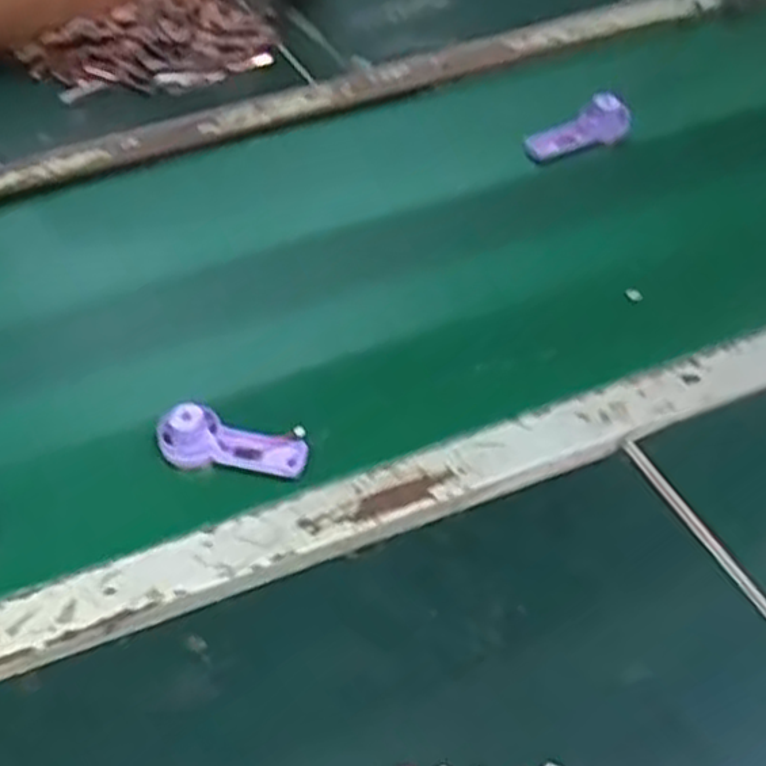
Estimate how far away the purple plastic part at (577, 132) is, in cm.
86.7
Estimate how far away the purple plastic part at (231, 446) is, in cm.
62.9
